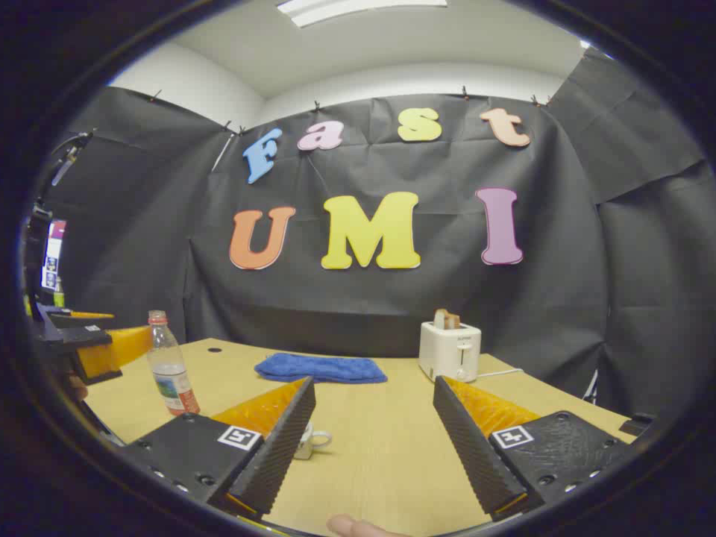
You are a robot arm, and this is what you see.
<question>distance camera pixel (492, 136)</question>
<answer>79.2 cm</answer>
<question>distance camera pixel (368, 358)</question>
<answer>79.6 cm</answer>
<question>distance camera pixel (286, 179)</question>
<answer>103.1 cm</answer>
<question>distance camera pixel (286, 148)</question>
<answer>109.5 cm</answer>
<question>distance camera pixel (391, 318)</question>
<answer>78.9 cm</answer>
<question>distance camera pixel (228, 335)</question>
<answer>93.7 cm</answer>
